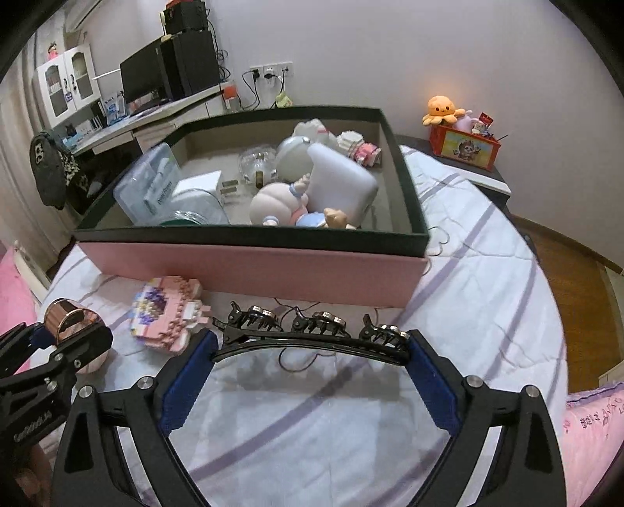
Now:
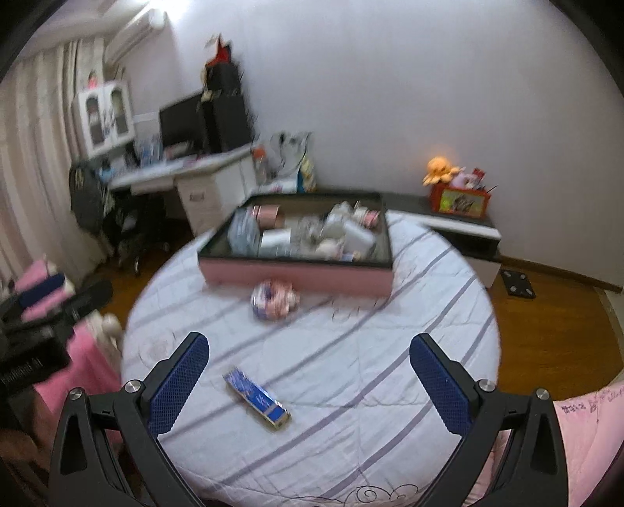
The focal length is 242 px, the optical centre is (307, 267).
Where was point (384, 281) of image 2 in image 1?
[401, 280]
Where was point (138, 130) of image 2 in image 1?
[103, 89]
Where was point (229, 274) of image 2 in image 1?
[113, 262]
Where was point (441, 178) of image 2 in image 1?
[444, 119]
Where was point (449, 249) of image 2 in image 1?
[491, 204]
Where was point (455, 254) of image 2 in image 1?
[501, 214]
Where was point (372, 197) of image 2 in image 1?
[363, 115]
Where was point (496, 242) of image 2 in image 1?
[506, 198]
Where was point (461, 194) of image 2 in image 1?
[467, 139]
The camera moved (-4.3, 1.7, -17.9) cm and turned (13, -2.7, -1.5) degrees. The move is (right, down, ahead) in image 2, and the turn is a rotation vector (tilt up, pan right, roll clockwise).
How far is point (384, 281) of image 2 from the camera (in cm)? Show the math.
Same point in image 1: (401, 280)
Lens distortion: small
Corrected for the turn = (401, 280) rotated by (-13, 2.7, 1.5) degrees = (417, 340)
Parallax in y = 340 - 281 = 59 px
Pixels from centre = 340 - 267 = 73 px
Depth = (focal length * move down - pixels from centre * move ahead) / parallax = (242 * 1.7 - 73 * (-17.9)) / 59 = (411.4 - (-1306.7)) / 59 = 1718.1 / 59 = 29.1 cm
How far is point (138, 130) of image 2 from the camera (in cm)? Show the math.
Same point in image 1: (103, 89)
Lens distortion: too large to triangulate
Estimated depth: about 163.6 cm
